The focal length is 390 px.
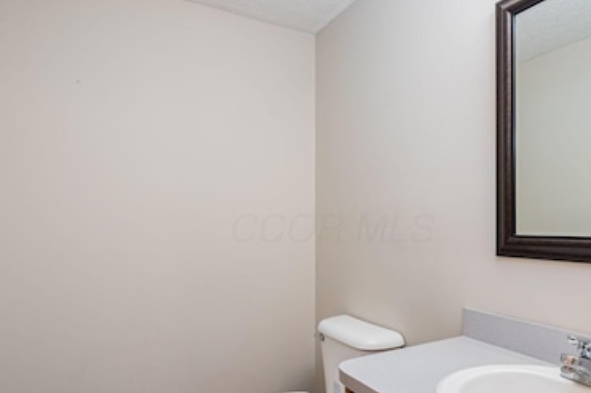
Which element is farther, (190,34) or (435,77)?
(190,34)

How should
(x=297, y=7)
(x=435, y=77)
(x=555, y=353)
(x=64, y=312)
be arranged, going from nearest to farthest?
(x=555, y=353)
(x=435, y=77)
(x=64, y=312)
(x=297, y=7)

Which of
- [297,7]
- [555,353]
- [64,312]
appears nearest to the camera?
[555,353]

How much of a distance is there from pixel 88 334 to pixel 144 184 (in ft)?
2.48

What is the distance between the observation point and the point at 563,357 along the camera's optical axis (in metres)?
0.93

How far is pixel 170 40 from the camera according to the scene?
214 centimetres

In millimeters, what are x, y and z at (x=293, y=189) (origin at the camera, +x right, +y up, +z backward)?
(1, 34, -2382)

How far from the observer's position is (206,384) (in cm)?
209

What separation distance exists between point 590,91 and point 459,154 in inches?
17.9

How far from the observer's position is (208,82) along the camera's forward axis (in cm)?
220

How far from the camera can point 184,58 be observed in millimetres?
2158

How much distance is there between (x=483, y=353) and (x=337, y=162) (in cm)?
131

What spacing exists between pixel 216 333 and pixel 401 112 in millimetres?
1494

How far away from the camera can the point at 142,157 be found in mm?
2041

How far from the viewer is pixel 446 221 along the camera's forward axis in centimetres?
148

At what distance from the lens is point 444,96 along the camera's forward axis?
4.98 ft

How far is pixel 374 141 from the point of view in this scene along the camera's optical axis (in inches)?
75.3

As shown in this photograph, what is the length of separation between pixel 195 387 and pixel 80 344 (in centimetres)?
60

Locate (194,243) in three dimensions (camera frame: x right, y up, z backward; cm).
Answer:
(-52, -26, -212)

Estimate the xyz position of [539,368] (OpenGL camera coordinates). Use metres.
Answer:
(0.69, -0.48, -1.00)

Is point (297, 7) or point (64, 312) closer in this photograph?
point (64, 312)

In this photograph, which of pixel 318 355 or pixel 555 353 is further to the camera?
pixel 318 355

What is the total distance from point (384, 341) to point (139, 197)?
136cm
